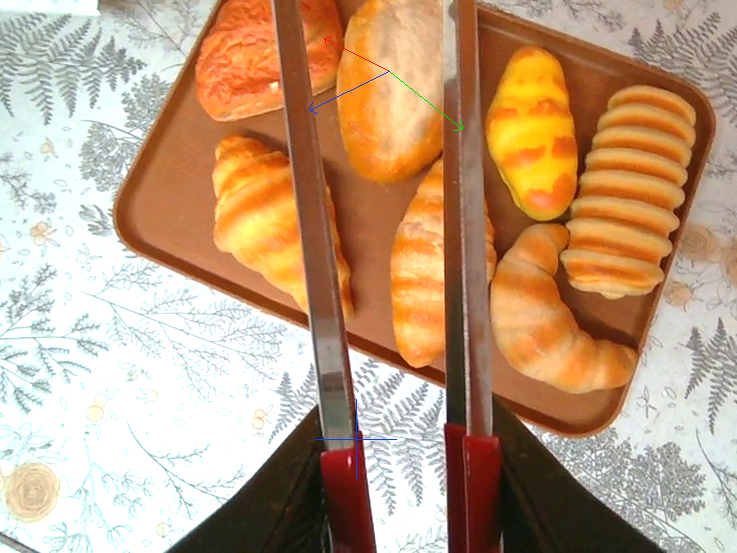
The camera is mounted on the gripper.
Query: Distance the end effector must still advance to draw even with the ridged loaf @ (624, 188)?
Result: Around 22.3 cm
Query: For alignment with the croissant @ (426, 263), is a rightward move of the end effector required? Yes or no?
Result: Yes
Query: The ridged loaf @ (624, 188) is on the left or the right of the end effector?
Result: Right
